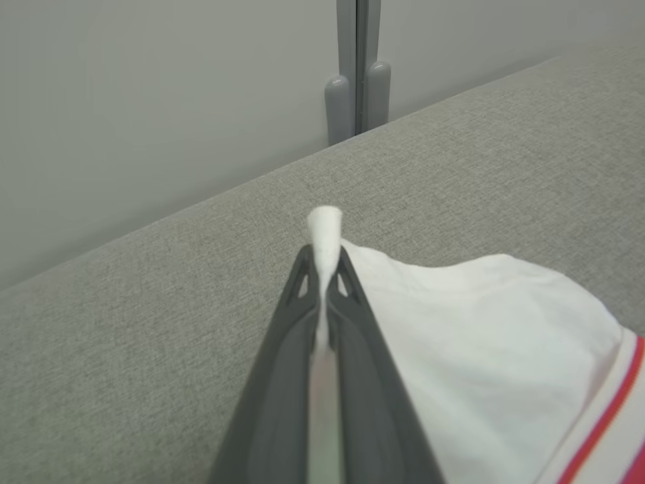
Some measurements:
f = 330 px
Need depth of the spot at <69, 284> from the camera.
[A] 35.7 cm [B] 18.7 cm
B
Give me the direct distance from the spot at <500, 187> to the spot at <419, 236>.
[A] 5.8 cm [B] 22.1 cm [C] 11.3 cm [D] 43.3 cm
A
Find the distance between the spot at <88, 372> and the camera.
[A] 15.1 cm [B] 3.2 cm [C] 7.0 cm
A
